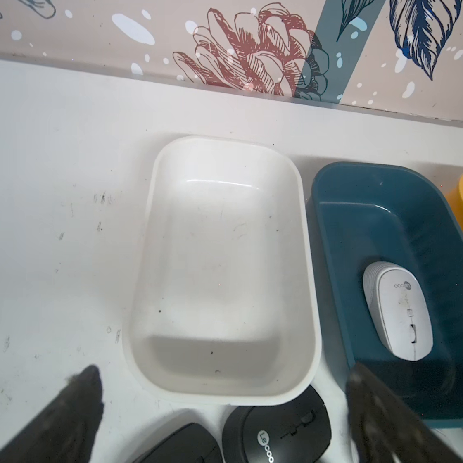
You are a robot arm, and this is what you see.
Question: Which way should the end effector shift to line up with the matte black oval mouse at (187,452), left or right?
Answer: left

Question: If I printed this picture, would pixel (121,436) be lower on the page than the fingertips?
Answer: yes

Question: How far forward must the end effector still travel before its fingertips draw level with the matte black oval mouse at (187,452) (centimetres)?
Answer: 5.6 centimetres

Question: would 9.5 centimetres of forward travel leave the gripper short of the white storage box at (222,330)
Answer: yes

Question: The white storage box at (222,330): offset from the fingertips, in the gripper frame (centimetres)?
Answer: right: 0.1 centimetres, down: 13.6 centimetres, forward: 14.4 centimetres

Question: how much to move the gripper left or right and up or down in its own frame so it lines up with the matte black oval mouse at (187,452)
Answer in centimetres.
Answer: left: 2.8 centimetres, down: 16.6 centimetres

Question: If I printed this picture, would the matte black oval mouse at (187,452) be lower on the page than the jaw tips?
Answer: yes

